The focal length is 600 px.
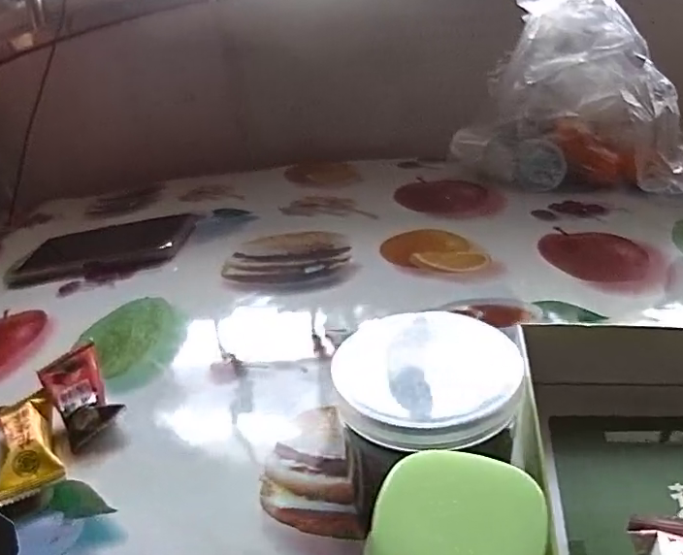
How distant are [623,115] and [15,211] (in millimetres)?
678

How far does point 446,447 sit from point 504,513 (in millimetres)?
41

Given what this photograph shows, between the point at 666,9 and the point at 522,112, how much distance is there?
0.26m

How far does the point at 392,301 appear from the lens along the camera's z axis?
36.8cm

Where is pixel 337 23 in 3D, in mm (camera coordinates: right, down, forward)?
(-4, -276, 603)

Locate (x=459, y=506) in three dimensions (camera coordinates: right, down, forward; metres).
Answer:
(0.032, 0.060, 0.149)

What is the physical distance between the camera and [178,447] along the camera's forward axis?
0.897ft

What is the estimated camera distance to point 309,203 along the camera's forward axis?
529 millimetres

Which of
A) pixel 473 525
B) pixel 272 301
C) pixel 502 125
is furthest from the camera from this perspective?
pixel 502 125

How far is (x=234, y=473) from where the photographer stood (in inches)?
9.98

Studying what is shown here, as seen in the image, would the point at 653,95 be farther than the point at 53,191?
No

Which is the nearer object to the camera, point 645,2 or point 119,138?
point 645,2

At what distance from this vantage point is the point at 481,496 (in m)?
0.15

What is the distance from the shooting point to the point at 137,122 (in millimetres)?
657

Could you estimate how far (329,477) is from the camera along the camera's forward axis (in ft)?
0.81

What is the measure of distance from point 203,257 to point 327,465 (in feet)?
0.82

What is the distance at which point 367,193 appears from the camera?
0.54 meters

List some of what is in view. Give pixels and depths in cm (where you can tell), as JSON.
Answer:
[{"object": "green jar", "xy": [456, 544], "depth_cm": 14.0}, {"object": "open box", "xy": [660, 350], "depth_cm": 25.8}, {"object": "clear lid", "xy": [427, 389]}, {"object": "clear plastic bag", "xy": [582, 88]}]
